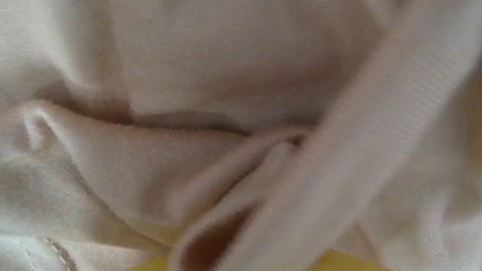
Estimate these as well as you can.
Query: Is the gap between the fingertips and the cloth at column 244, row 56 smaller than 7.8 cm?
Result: yes
